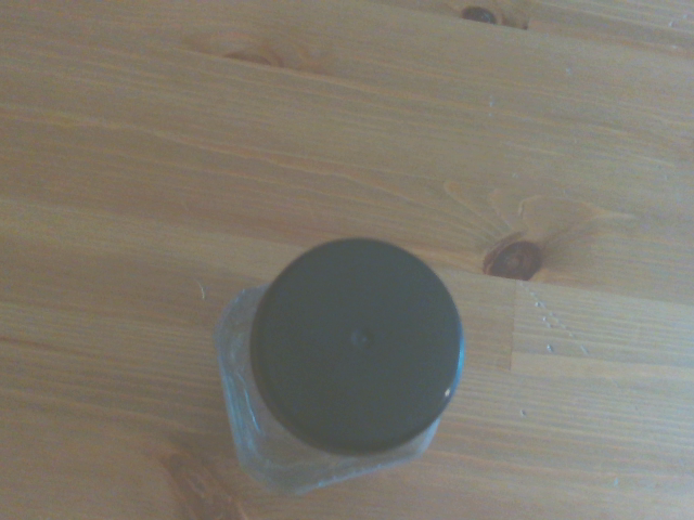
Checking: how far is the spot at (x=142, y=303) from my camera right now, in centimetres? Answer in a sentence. Along the camera's viewing axis, the spot at (x=142, y=303) is 30.9 centimetres out.
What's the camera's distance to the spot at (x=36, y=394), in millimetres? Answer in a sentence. The z-distance from the camera to the spot at (x=36, y=394) is 296 millimetres.
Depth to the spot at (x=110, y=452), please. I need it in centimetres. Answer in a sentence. From the lens, the spot at (x=110, y=452) is about 29.3 centimetres away.
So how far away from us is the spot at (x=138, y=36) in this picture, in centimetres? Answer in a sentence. The spot at (x=138, y=36) lies at roughly 33.9 centimetres from the camera.
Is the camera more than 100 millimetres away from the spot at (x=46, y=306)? Yes
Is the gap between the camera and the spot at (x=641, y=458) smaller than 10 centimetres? No
